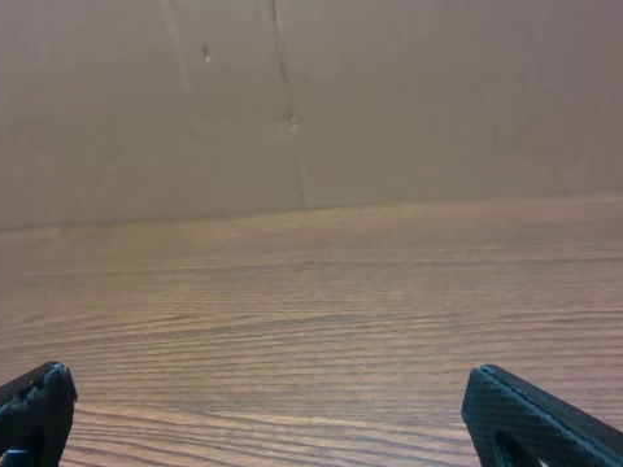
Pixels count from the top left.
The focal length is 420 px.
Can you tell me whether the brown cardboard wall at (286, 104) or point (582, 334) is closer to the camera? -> Point (582, 334).
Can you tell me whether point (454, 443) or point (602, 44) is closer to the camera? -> Point (454, 443).
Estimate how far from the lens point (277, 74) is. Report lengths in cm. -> 55.3 cm.
